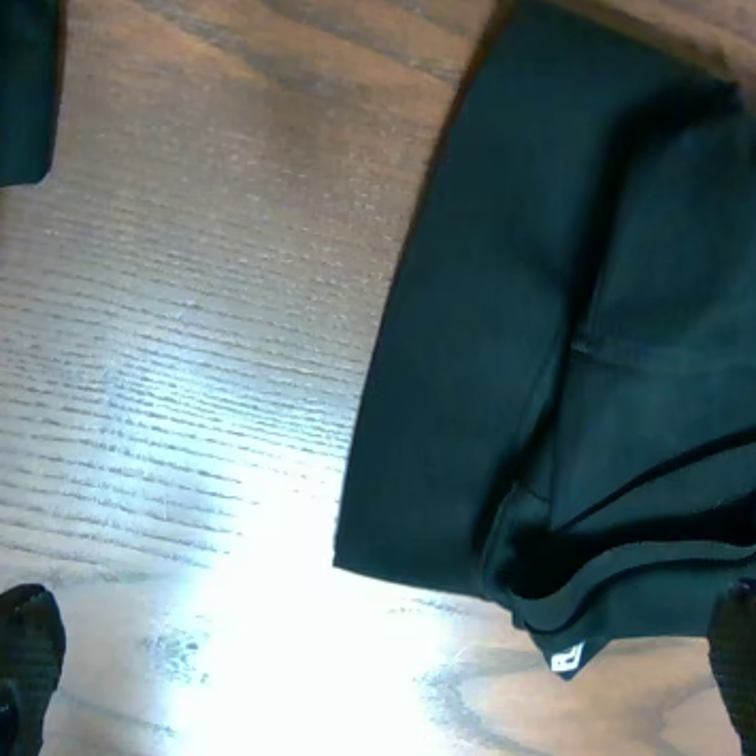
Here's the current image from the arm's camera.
Q: The gripper needs to line up with the dark fabric at (716, 384); what side-to-side move does that take (millimetres)? Answer in JSON. Positive means left.
A: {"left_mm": -124}
Q: How much further along its pointing direction must the tool tip go to reach the level of the dark fabric at (716, 384) (millimetres)? Answer in JSON.
A: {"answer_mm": 160}
